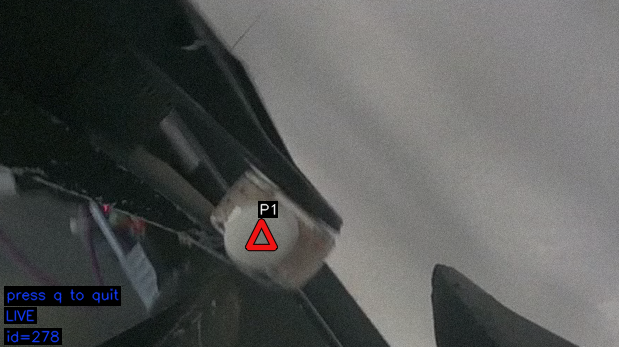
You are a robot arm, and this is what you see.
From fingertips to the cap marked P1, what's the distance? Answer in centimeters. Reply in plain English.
Straight-line range from the fingertips to the cap marked P1: 2.7 cm.
